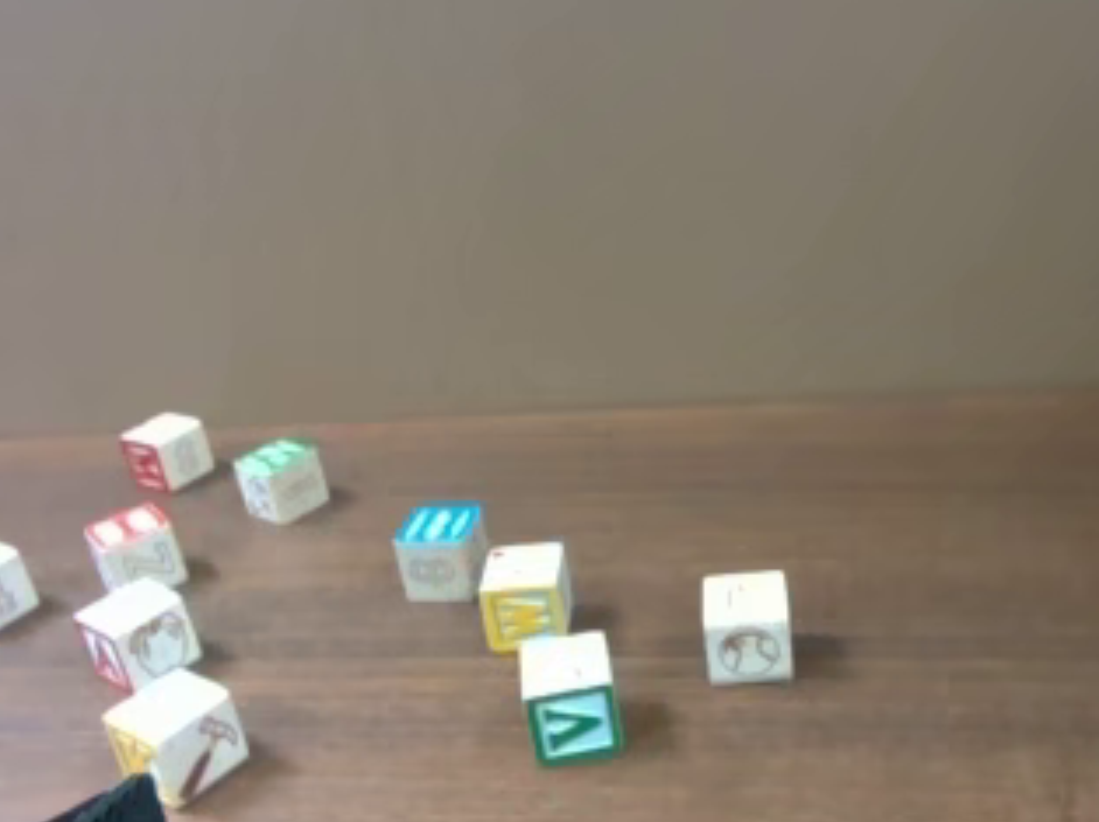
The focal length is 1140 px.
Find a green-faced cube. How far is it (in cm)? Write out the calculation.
Pixel: (572, 711)
Endpoints: (561, 637), (581, 762)
Span in pixels = sqrt((581 - 561)**2 + (762 - 637)**2) = 127 px
Physical span ~ 4.1 cm
Distance from the camera = focal length * physical span / span in pixels = 1140 * 4.1 / 127 = 36.8 cm
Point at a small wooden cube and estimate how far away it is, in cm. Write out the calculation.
Pixel: (176, 729)
Endpoints: (123, 772), (233, 703)
Span in pixels = sqrt((233 - 123)**2 + (772 - 703)**2) = 130 px
Physical span ~ 4.1 cm
Distance from the camera = focal length * physical span / span in pixels = 1140 * 4.1 / 130 = 36.0 cm
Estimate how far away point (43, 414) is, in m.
0.678
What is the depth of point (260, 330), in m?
0.641
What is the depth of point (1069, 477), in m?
0.520
